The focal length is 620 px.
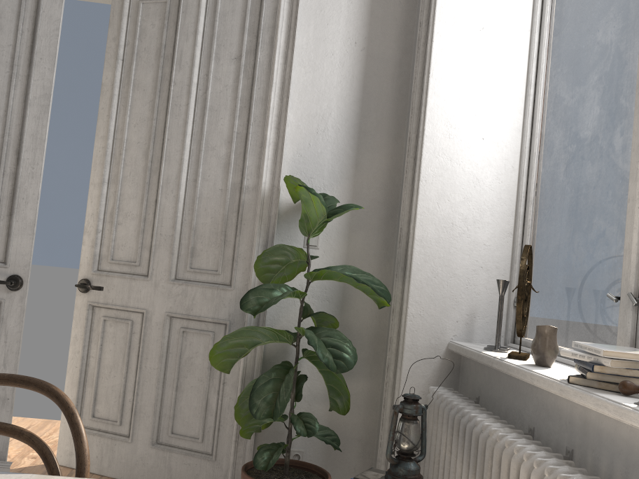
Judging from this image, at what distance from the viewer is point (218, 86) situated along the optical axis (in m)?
3.28

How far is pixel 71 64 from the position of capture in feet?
131

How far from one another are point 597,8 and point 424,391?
1714 millimetres

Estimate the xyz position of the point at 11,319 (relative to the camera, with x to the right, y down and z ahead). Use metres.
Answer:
(-1.50, 0.39, 2.99)

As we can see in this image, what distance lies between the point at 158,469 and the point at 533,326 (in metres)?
1.98

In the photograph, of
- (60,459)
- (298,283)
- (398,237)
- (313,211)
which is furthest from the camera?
(60,459)

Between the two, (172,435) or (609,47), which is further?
(172,435)

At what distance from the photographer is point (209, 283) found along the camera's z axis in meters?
3.19

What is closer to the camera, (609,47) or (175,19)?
(609,47)

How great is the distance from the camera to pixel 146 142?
11.1 ft

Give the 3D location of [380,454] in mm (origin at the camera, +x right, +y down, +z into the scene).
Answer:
(279, 985, 2851)

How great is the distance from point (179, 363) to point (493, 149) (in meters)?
1.88

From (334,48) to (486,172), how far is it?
3.35 feet

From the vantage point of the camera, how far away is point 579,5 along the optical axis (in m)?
2.58

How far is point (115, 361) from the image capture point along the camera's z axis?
131 inches

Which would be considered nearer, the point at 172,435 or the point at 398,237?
the point at 398,237

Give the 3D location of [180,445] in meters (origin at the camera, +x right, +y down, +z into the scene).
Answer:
(-0.71, 1.06, 3.16)

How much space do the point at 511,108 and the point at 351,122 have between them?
2.56ft

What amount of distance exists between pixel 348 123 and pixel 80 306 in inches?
69.6

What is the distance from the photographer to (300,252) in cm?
280

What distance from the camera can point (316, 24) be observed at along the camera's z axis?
3.19m

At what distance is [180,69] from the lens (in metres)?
3.33

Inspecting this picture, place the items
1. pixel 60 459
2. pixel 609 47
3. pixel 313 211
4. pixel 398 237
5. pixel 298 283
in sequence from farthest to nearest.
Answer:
pixel 60 459, pixel 298 283, pixel 398 237, pixel 313 211, pixel 609 47
